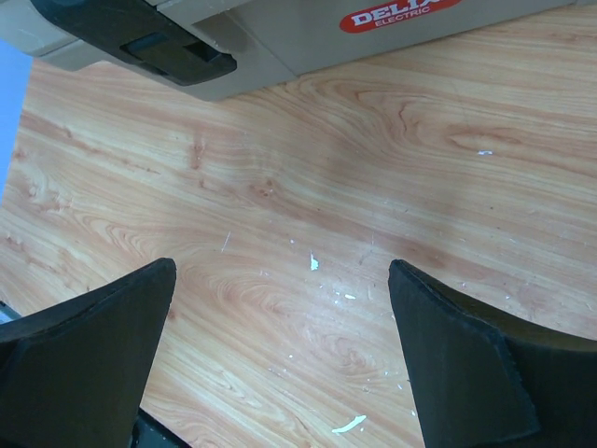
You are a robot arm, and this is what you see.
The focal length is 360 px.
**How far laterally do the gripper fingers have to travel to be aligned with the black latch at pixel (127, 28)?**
7.9 centimetres to the left

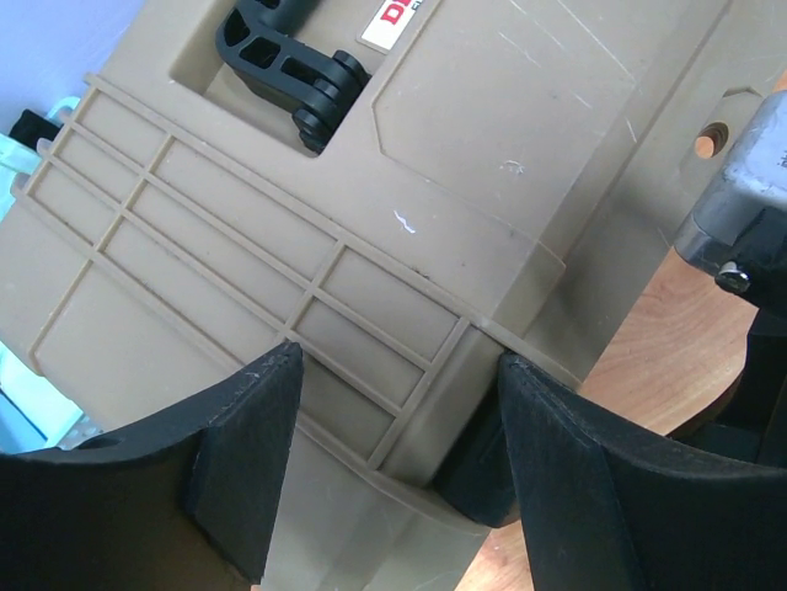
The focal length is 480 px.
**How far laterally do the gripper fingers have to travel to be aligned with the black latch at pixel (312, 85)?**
3.3 centimetres to the left

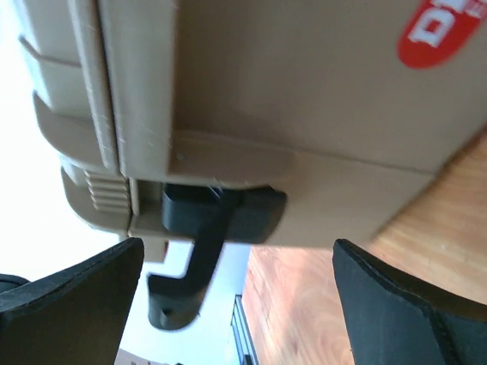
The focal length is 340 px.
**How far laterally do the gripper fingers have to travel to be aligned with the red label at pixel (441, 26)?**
7.6 centimetres to the right

